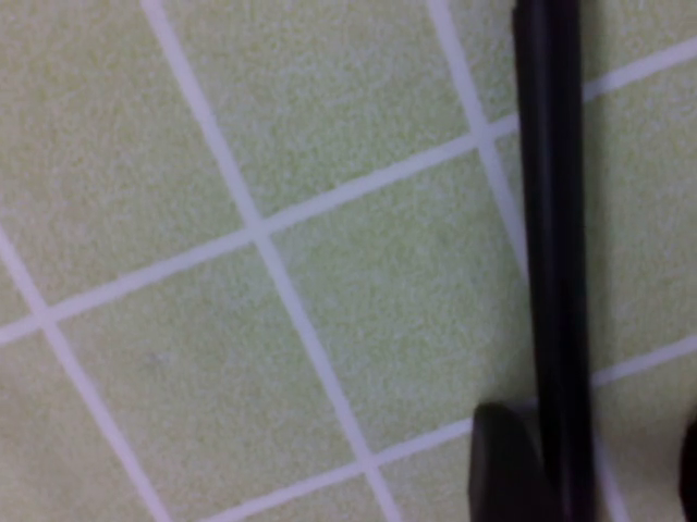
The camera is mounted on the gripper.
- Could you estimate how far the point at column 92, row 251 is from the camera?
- 11.2 cm from the camera.
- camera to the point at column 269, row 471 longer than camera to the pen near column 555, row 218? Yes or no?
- yes
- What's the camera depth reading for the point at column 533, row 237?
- About 11.1 cm.
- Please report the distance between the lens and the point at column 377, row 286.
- The point at column 377, row 286 sits about 11.7 cm away.
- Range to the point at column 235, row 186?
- 11.0 cm, roughly.
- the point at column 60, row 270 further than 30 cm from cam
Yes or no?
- no
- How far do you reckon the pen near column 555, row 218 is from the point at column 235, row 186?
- 5.3 cm
